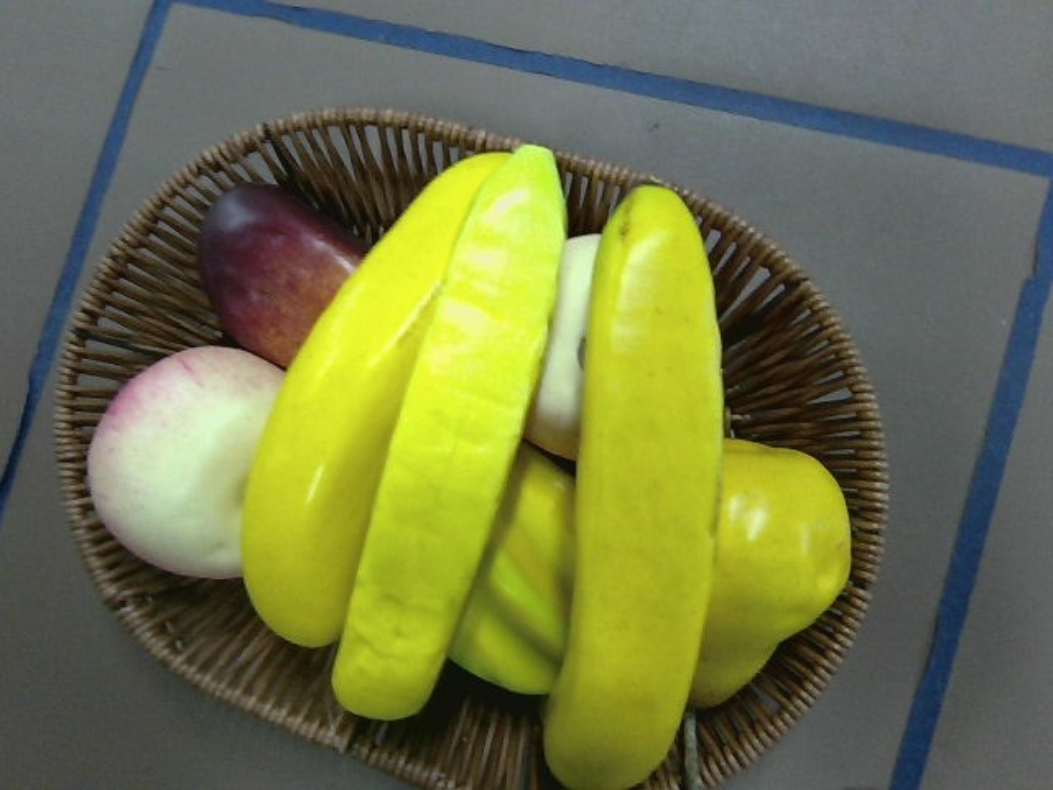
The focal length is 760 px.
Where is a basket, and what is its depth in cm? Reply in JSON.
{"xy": [359, 163], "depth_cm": 30.4}
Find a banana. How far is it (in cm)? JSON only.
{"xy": [320, 456], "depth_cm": 22.1}
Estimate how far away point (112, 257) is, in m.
0.30
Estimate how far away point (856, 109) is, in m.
0.31
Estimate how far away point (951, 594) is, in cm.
28.6
